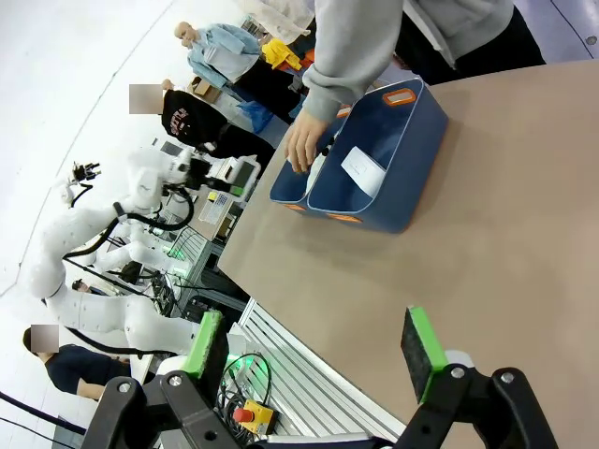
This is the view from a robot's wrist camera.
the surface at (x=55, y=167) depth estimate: 3306 millimeters.
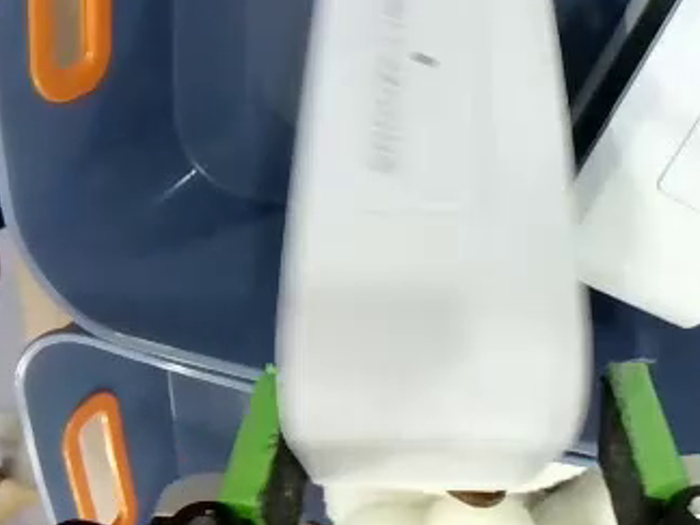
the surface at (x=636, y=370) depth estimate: 137 millimeters.
